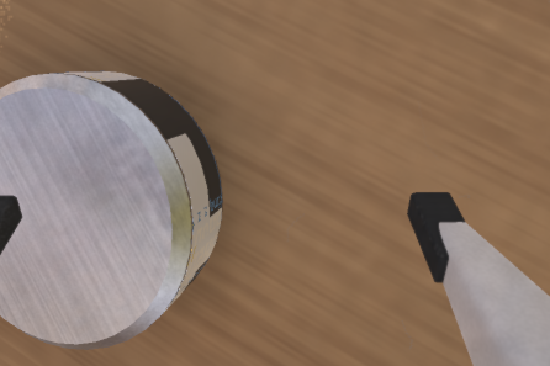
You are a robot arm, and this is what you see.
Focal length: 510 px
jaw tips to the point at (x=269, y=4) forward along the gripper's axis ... 6 centimeters
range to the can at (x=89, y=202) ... 14 centimeters
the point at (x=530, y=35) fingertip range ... 10 centimeters
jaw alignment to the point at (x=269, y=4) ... 1 centimeter right, 3 centimeters up
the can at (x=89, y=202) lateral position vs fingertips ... 4 centimeters left
